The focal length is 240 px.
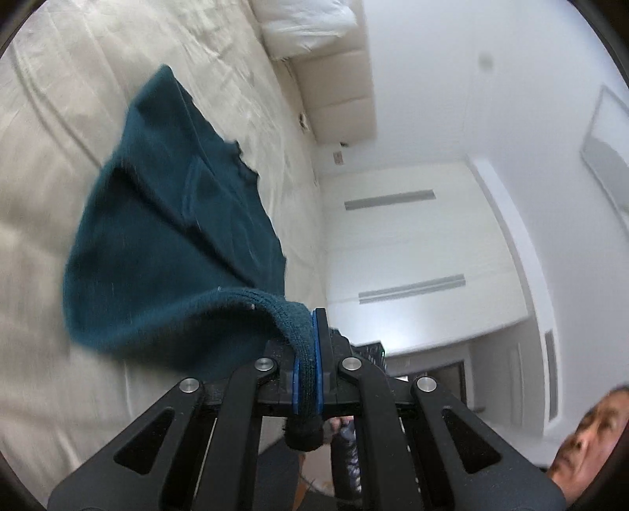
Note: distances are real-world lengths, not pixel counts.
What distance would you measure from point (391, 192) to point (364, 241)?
2.291 ft

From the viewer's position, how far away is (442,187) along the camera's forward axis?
2476 mm

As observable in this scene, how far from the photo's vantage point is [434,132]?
7.245ft

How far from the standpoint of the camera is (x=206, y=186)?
0.29m

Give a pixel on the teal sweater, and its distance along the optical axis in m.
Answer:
[165,252], 0.208 m

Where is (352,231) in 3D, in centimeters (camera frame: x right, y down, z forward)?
(46.4, -22.7, 243.6)

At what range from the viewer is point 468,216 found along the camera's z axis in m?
2.26

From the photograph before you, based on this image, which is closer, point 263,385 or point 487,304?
point 263,385

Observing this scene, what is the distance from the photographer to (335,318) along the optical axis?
6.961 ft

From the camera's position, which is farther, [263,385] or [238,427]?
[263,385]

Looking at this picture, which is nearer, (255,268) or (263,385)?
(263,385)

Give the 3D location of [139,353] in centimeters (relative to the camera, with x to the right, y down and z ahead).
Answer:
(-14.1, 8.3, 15.7)

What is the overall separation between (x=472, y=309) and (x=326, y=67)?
7.929ft

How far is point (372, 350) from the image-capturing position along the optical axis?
481 millimetres

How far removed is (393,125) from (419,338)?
2096 mm

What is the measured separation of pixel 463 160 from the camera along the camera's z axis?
8.490ft

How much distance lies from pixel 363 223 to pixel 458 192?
4.221 ft

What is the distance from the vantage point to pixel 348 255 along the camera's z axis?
2.34 meters
